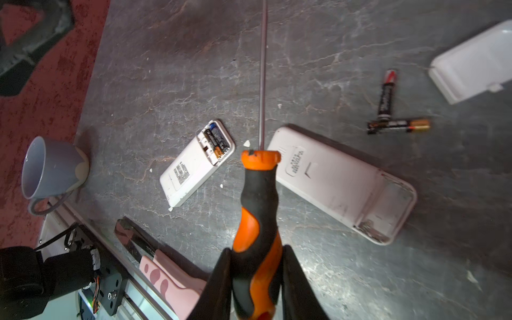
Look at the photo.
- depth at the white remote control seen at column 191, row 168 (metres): 0.247
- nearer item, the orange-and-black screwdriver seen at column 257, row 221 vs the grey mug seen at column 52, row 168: orange-and-black screwdriver
